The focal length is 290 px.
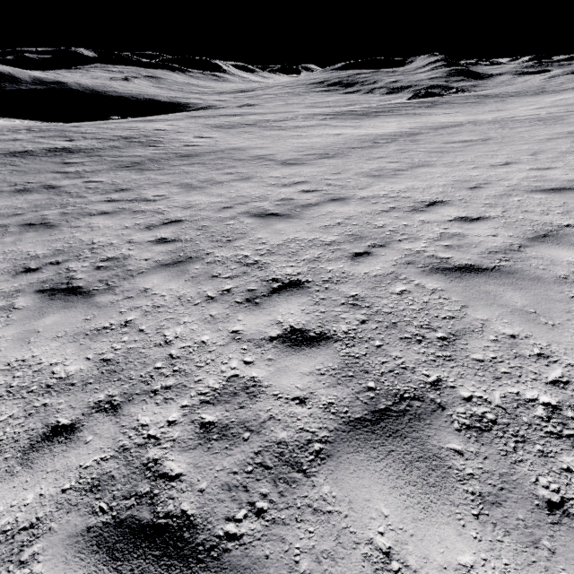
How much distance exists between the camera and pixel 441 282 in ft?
11.8

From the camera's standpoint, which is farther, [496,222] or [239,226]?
[239,226]

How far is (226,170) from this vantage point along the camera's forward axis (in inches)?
434

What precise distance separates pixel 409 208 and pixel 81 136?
75.3 feet

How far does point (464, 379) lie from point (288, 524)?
1770mm

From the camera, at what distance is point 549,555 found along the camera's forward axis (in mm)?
1512

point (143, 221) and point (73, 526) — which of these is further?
point (143, 221)

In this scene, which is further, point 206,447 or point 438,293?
point 438,293

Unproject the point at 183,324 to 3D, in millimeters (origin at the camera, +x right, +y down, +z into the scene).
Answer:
(-1279, 460, 3545)

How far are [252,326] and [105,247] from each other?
4254mm

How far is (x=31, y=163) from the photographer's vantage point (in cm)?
1361

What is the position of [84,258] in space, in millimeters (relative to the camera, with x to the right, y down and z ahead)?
(-3829, -535, 5434)

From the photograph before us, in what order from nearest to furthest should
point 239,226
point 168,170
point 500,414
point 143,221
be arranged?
point 500,414
point 239,226
point 143,221
point 168,170

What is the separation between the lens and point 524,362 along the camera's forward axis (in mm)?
2500

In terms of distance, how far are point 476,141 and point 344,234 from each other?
35.1 feet

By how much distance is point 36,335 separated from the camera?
3668 mm

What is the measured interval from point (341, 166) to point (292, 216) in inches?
195

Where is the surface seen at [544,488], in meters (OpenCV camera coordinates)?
(1.57, 1.23, 1.75)

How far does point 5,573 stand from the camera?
1692 millimetres

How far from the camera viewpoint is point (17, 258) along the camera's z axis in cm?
562

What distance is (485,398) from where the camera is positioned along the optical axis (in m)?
2.27

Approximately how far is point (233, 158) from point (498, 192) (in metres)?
10.5

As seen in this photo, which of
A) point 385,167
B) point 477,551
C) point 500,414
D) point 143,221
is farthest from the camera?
point 385,167
